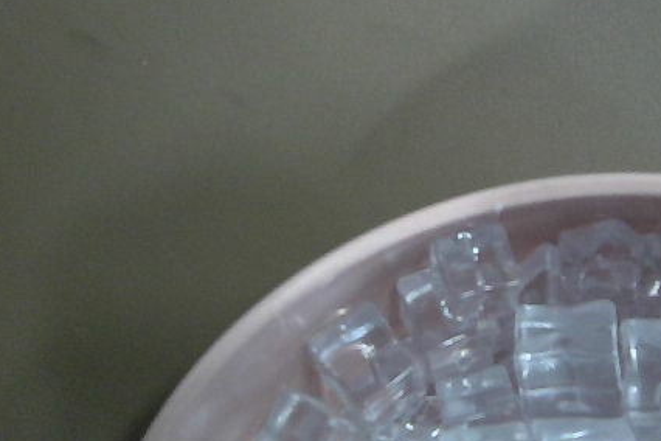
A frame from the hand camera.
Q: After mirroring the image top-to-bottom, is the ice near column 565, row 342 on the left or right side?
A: right
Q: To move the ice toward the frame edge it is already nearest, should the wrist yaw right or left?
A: left
